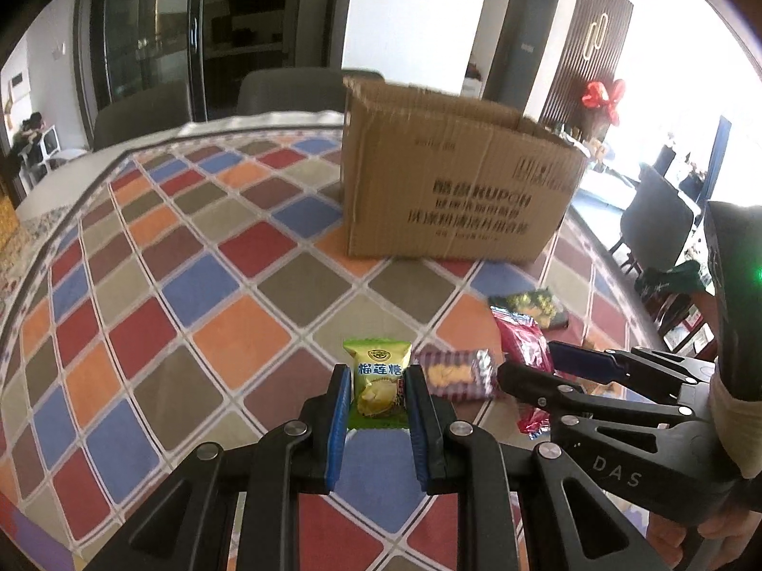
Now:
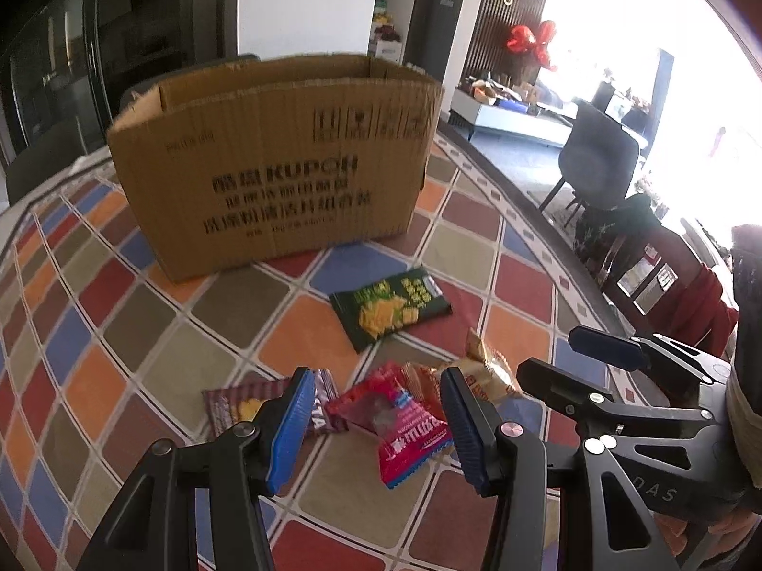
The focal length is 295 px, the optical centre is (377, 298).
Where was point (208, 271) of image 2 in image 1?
[385, 254]
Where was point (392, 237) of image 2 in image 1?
[524, 263]
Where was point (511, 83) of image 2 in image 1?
[582, 137]
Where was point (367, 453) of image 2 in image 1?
[513, 420]
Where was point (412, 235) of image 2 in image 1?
[537, 264]
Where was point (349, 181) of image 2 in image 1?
[519, 213]
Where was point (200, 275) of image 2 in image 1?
[376, 256]
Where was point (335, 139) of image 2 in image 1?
[524, 181]
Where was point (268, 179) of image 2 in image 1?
[473, 194]
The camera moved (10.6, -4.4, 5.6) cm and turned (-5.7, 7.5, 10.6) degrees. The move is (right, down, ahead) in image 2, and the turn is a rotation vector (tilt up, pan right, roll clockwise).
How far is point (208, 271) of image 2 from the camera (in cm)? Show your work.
Match in image 1: (385, 254)
Lens distortion: too large to triangulate
Depth by eye ≈ 22.3 cm
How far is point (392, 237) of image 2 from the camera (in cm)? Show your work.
Match in image 1: (524, 263)
Lens distortion: too large to triangulate
Depth by eye ≈ 28.3 cm
